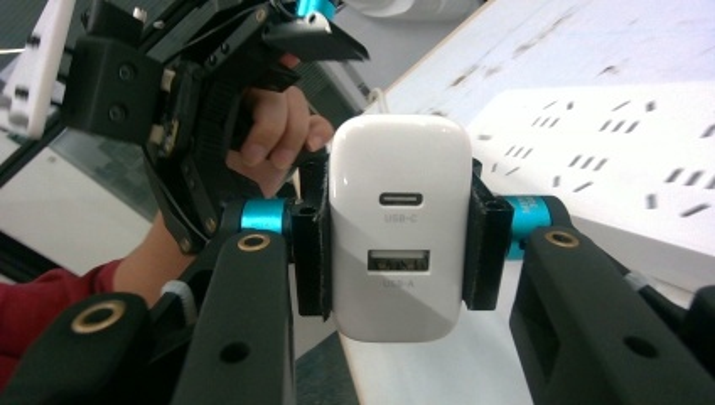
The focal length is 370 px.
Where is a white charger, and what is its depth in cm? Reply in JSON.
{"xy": [400, 156], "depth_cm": 9.0}
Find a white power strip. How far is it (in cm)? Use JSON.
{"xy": [606, 147], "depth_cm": 17.3}
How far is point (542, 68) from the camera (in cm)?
31.5
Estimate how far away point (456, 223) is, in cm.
9.3
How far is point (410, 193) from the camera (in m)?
0.092
